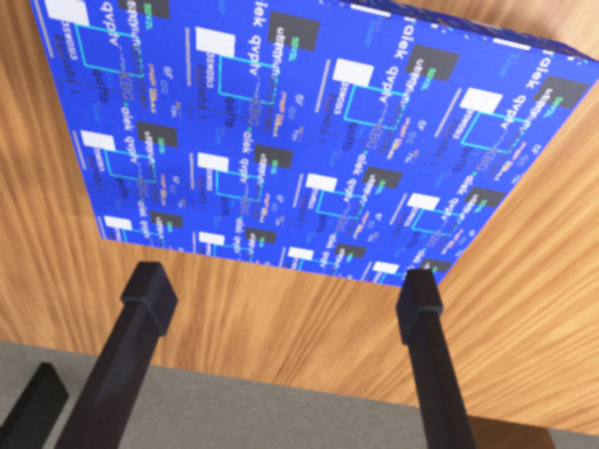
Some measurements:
I need to know: is point x=351, y=306 nearer the camera than the book at pixel x=303, y=125 is?
Options: No | Yes
No
Tell me how far it is between point x=15, y=126 and the book at pixel x=303, y=125.
Options: 0.176 metres | 0.264 metres
0.176 metres
From the camera's viewpoint, is point x=100, y=164 closer in than point x=39, y=168?
Options: No | Yes
Yes
Work out whether point x=23, y=129 or point x=587, y=387 is the more distant one.
Options: point x=587, y=387 | point x=23, y=129
point x=587, y=387
Could you tell me how far apart point x=587, y=387 and point x=297, y=374 really are?
Options: 0.339 metres | 0.173 metres | 0.088 metres
0.339 metres
